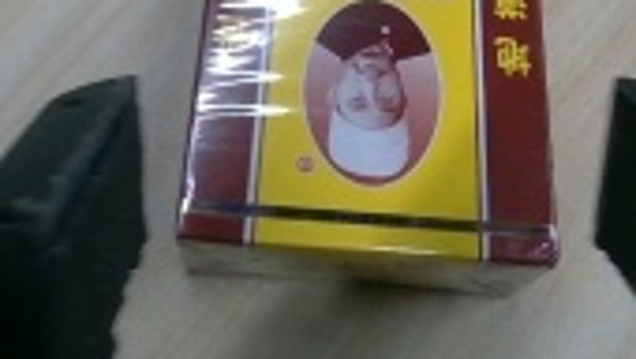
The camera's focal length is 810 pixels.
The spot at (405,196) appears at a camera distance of 12.9 cm.
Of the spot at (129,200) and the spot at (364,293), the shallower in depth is the spot at (129,200).
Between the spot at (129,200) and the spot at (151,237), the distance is 5.8 cm.
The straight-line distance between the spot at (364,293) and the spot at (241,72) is 4.5 cm.
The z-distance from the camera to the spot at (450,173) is 13.0 cm.
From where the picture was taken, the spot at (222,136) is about 13.0 cm away.
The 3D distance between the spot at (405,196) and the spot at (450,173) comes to 0.8 cm.
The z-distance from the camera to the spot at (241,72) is 13.3 cm.
